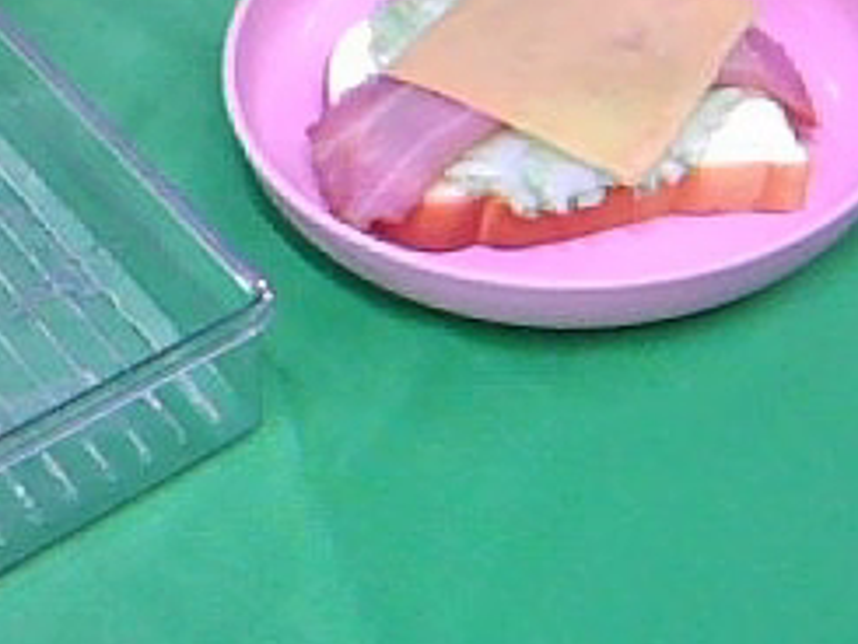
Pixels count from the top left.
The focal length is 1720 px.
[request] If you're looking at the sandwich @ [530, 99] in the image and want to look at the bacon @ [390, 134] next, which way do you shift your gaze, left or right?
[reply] left
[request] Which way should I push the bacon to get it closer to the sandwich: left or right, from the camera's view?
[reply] right
